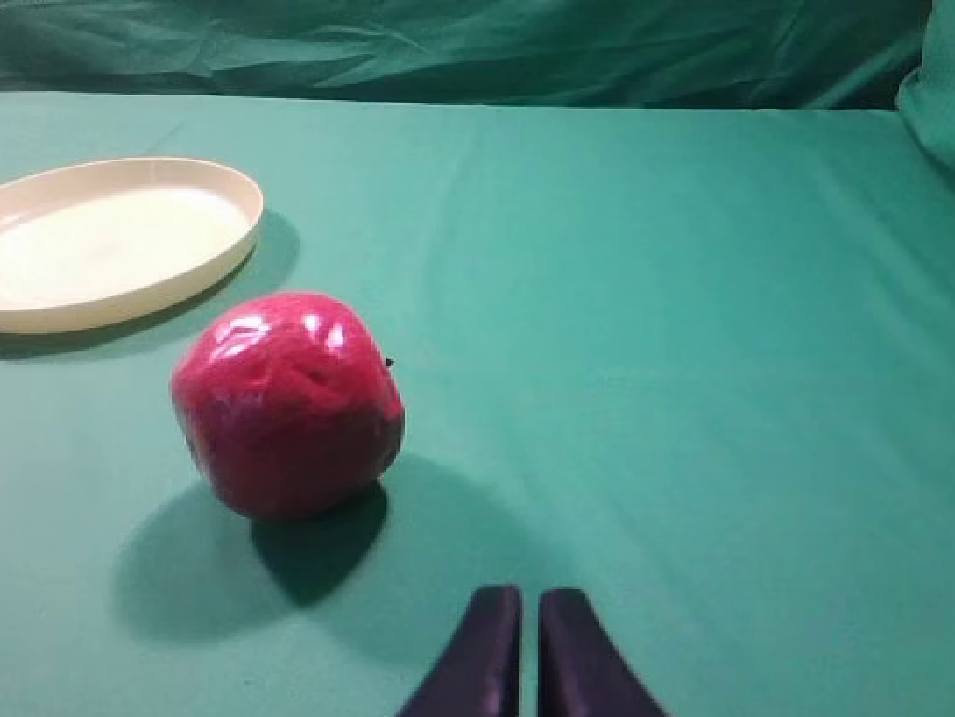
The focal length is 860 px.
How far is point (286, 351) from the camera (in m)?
0.279
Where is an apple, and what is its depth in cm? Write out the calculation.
Pixel: (288, 404)
Edges: (228, 312), (348, 498)
Apparent size = sqrt((348 - 228)^2 + (498 - 312)^2) = 221 px
Actual size: about 7.5 cm
Distance from the camera = focal length * actual size / apparent size = 860 * 7.5 / 221 = 29.2 cm
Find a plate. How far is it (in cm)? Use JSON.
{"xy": [106, 239], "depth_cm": 50.7}
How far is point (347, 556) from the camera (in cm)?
31.1
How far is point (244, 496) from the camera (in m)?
0.288
